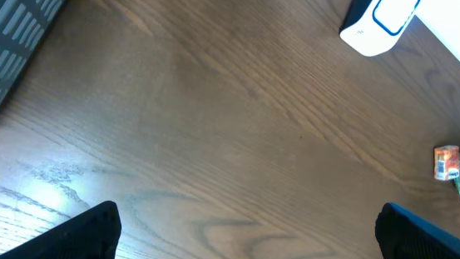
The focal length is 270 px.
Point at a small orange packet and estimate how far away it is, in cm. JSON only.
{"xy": [447, 153], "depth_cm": 61.4}
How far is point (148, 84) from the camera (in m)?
0.38
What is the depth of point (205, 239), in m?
0.42
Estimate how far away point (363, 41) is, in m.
0.49
